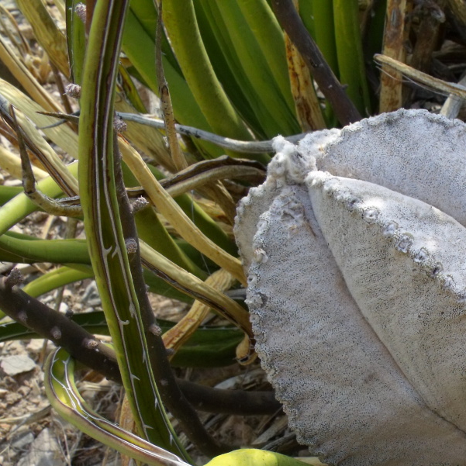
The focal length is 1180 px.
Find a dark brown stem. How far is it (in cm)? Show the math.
Position in the image: (156, 336)
Opposite edges: (116, 153), (203, 452)
Apparent span = √((203 - 116)² + (452 - 153)²) = 311 px
True span ≈ 14.0 cm
Depth = focal length · true span / apparent span = 1180 · 14.0 / 311 = 53.1 cm
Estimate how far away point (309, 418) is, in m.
0.524
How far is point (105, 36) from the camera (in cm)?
38.9
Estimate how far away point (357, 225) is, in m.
0.490
